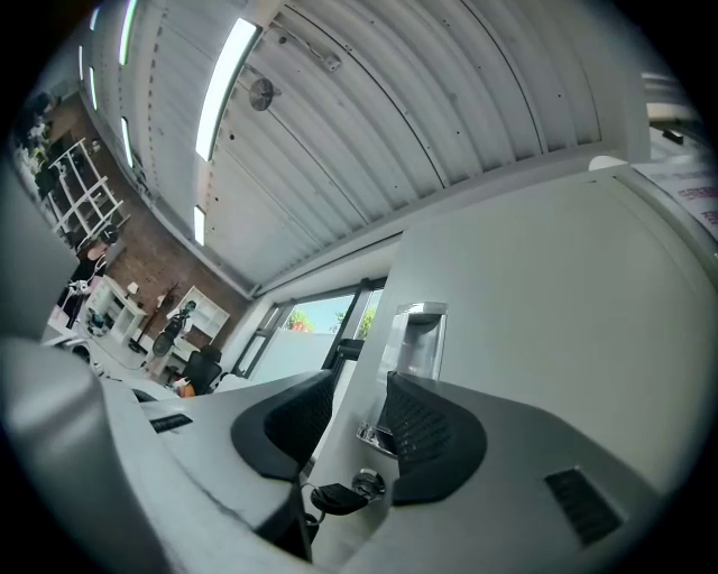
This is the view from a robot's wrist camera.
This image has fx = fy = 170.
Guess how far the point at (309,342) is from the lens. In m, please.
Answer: approx. 1.691 m
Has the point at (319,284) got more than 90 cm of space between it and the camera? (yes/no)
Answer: yes
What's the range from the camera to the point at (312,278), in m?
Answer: approx. 1.977 m
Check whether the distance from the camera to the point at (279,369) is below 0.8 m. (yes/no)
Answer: no
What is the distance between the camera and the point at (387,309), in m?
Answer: approx. 0.183 m
